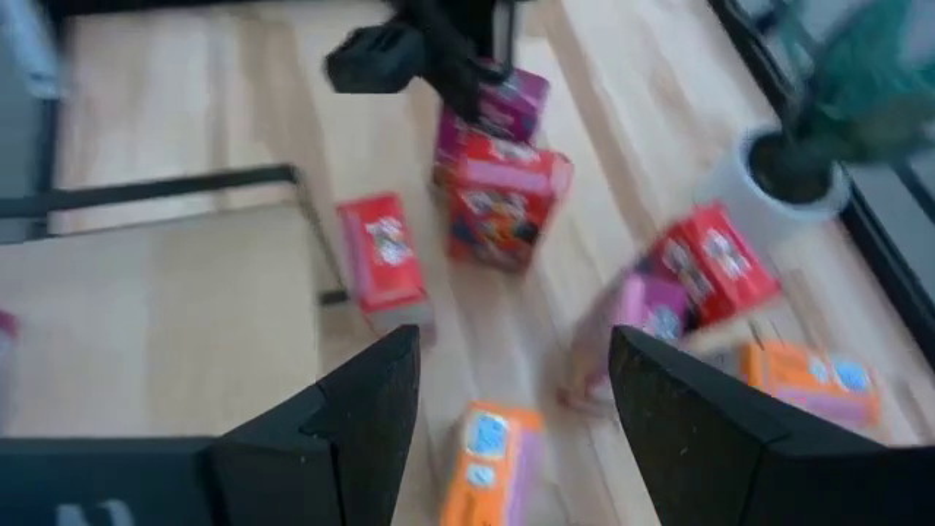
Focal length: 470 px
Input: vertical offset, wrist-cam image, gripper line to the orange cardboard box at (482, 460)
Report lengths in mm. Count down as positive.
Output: +119
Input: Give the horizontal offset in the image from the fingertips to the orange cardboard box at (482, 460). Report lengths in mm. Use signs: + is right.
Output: -6
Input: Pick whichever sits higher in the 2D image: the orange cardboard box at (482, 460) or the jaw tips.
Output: the jaw tips
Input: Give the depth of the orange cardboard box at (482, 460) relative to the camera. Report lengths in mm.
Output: 236
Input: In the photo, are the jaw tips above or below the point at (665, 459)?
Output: above
